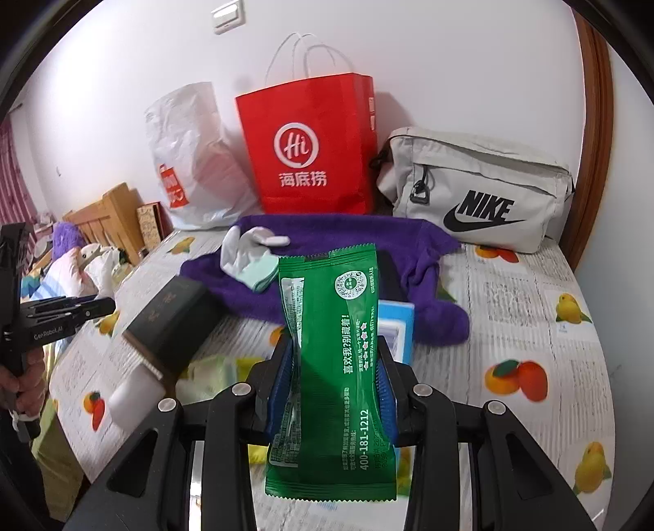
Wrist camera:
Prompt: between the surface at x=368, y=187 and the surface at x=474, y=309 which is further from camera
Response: The surface at x=368, y=187, by depth.

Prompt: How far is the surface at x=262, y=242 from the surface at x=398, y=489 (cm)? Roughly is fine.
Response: Best guess: 38cm.

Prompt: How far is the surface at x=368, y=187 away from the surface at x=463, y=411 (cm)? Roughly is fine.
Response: Roughly 41cm.

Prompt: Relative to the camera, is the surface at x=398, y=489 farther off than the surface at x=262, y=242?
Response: no

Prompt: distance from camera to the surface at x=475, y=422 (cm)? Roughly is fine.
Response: 6cm, roughly.

